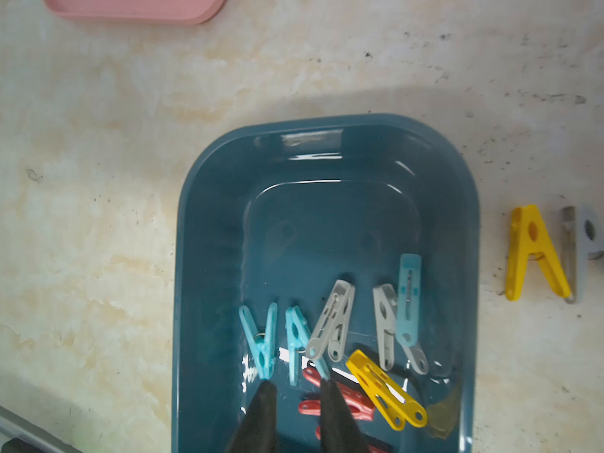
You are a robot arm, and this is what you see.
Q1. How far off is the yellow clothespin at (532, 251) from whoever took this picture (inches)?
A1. That's 6.1 inches.

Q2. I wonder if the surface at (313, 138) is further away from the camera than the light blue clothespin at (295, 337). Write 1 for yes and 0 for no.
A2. 0

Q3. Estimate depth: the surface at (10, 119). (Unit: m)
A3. The surface at (10, 119) sits about 0.303 meters away.

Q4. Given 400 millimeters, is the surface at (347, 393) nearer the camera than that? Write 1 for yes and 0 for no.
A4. 1

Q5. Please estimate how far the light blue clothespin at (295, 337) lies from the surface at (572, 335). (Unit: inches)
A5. roughly 7.0 inches

